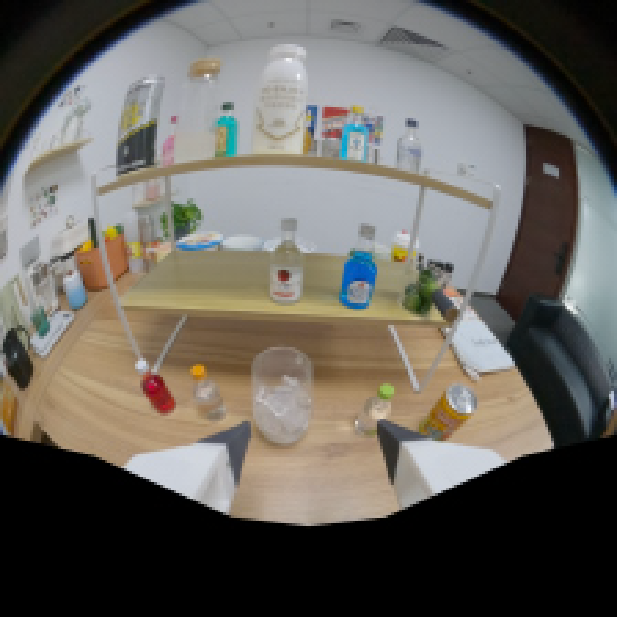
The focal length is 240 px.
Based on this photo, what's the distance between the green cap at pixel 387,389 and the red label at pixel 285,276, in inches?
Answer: Roughly 6.9 in.
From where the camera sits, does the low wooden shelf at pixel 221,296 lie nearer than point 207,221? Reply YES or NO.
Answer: YES.
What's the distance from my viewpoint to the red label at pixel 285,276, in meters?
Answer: Roughly 0.265 m.
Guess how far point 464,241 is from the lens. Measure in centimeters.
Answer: Roughly 205.4 cm.
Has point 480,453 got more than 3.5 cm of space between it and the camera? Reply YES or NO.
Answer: YES.
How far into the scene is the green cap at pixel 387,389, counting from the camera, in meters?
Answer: Roughly 0.257 m.
